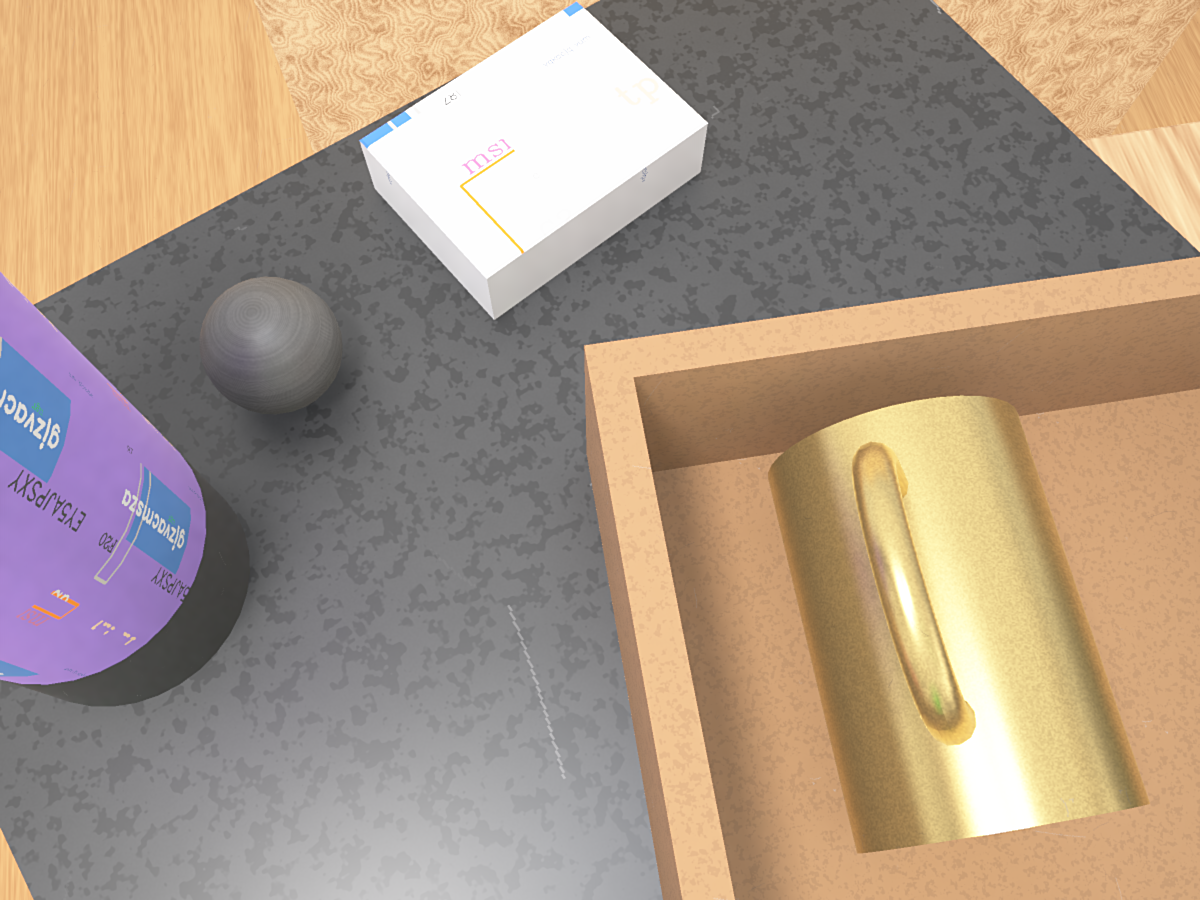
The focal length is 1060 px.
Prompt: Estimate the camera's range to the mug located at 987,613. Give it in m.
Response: Roughly 0.248 metres from the viewpoint.

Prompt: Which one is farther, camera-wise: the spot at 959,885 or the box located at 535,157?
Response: It's the box located at 535,157.

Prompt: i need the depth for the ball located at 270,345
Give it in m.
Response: It's 0.311 metres away.

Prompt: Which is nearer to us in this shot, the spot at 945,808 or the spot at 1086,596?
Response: It looks like the spot at 945,808 is nearer.

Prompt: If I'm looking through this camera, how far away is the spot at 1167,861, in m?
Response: The camera is 0.293 metres from the spot at 1167,861.

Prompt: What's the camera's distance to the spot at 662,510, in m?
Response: The depth is 0.331 metres.

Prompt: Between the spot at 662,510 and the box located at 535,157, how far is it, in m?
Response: roughly 0.124 metres

